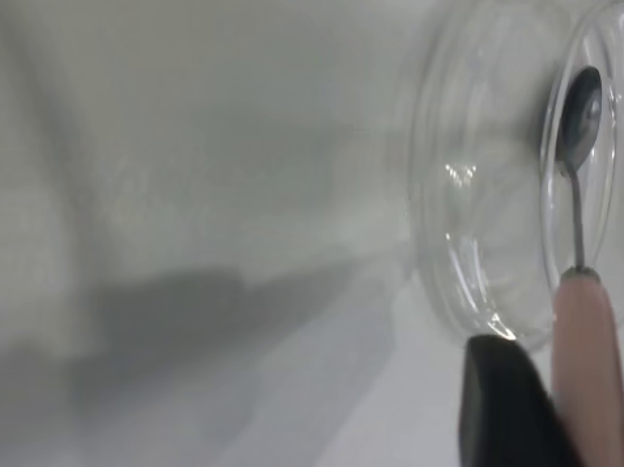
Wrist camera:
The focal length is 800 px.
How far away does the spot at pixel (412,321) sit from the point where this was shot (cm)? Its depth is about 17.1 centimetres.
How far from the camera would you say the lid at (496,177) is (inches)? 7.5 inches.
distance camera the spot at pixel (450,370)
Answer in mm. Roughly 186 millimetres.
